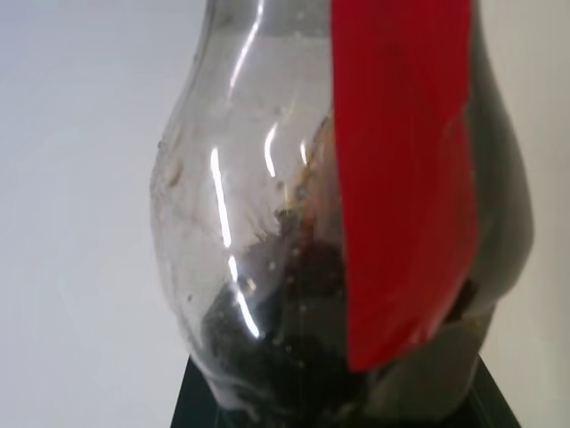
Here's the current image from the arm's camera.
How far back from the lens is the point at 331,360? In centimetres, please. 7.0 centimetres
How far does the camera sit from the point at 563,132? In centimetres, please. 24.3 centimetres
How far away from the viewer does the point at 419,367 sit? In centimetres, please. 7.1 centimetres
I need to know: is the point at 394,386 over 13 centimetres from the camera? No
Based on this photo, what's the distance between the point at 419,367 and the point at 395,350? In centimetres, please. 0.9 centimetres
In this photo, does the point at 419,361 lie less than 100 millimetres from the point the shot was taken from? Yes
